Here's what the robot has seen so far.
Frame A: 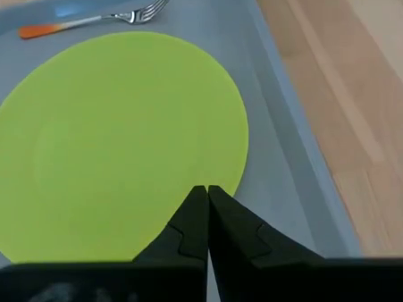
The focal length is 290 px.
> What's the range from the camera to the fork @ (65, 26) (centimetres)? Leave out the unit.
36
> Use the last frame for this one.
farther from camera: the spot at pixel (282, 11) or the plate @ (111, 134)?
spot at pixel (282, 11)
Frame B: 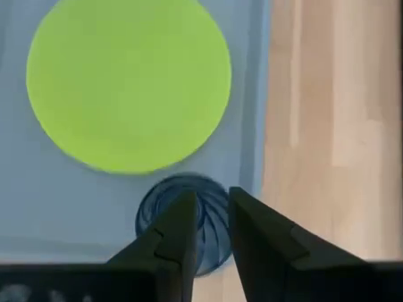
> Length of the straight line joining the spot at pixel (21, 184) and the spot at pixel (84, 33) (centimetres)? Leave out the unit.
20
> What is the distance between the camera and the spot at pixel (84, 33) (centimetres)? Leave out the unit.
35
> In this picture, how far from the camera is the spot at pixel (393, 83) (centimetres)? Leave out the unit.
42
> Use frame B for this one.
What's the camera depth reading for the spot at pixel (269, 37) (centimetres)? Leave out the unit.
40
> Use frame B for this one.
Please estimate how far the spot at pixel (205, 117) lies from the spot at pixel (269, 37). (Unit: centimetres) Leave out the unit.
15
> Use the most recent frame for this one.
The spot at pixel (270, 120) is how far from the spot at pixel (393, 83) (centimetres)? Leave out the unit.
19
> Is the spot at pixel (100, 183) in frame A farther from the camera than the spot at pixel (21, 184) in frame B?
Nope
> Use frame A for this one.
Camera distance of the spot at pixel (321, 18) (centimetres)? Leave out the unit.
32
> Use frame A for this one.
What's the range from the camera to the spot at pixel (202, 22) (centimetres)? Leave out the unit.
33
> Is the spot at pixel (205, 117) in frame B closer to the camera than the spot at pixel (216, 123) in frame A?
Nope
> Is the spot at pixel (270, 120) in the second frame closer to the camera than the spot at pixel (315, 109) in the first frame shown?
Nope
